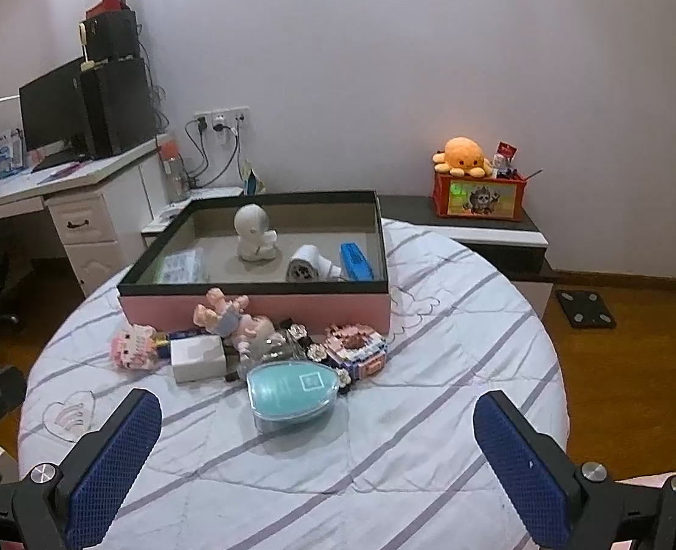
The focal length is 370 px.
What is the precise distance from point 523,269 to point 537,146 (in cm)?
54.1

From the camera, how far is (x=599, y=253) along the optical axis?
150.7 cm

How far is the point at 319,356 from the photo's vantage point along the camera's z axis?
0.31 metres

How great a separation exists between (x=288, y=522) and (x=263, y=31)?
1500 mm

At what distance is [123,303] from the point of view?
35.3cm

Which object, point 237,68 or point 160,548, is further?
point 237,68

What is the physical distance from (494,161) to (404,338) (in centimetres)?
126.0

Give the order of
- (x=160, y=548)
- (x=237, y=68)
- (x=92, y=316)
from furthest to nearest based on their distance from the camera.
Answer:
(x=237, y=68), (x=92, y=316), (x=160, y=548)

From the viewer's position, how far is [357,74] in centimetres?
126.9

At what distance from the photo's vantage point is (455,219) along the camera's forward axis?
1292mm

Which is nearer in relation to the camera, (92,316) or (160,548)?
(160,548)

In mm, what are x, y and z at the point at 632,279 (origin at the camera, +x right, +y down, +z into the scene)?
(1556, 5, 1524)

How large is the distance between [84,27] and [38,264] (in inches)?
69.67

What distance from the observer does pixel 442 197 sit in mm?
1272

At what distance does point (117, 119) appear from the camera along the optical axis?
1133mm

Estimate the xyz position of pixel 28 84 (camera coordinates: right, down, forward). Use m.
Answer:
(-1.453, -0.939, 1.152)

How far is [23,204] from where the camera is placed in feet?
3.49
